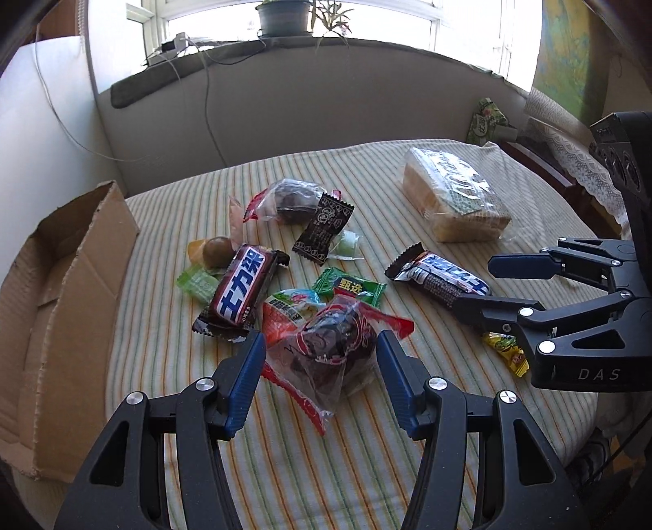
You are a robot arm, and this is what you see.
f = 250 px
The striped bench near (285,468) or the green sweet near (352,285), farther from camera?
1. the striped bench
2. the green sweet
2.
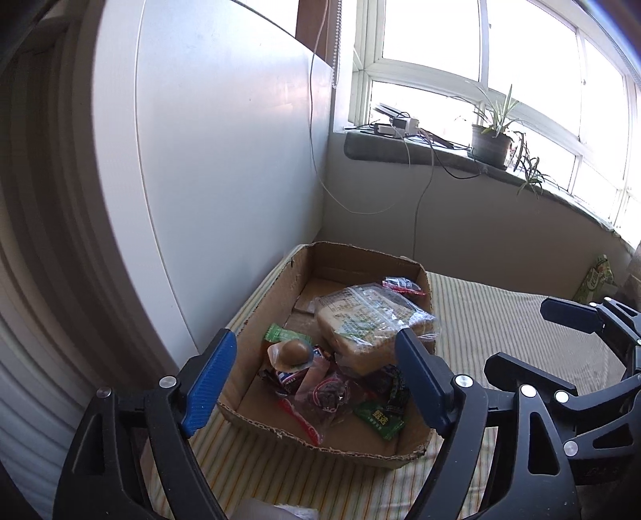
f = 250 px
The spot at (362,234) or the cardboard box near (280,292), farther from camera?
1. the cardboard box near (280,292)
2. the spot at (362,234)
2.
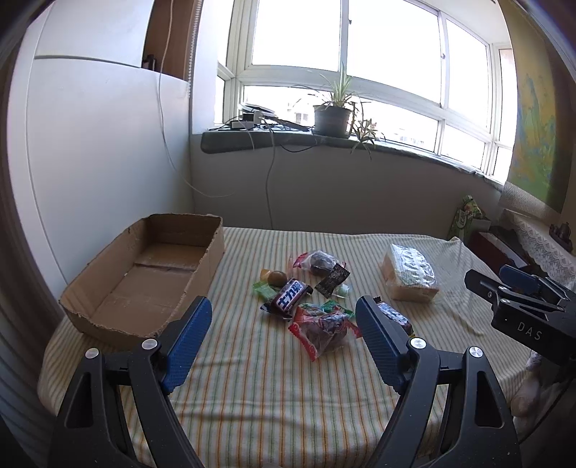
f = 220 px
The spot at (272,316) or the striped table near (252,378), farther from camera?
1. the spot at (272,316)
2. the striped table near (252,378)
1.
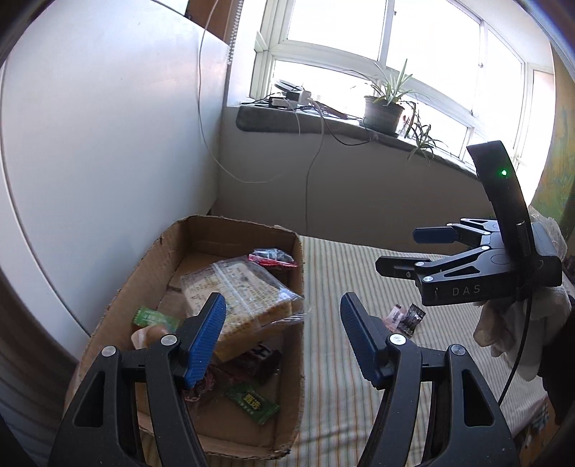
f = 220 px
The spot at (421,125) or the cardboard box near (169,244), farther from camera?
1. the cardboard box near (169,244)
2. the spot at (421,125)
2.
